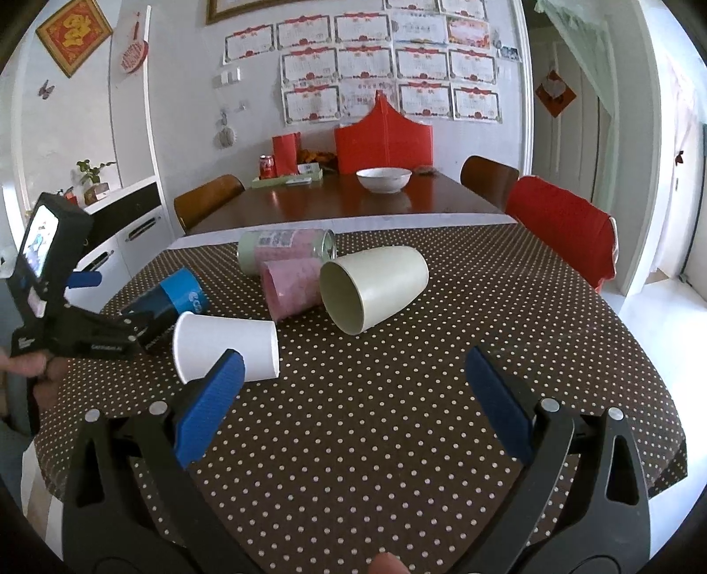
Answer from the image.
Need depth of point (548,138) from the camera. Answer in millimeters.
About 1662 millimeters

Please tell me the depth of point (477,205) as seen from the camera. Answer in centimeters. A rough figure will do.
About 65 centimeters

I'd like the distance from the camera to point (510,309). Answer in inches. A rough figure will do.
About 11 inches

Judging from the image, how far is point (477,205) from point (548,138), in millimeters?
About 1903 millimeters

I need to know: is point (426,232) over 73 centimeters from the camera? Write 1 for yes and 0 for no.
0

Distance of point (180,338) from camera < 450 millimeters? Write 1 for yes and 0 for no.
1

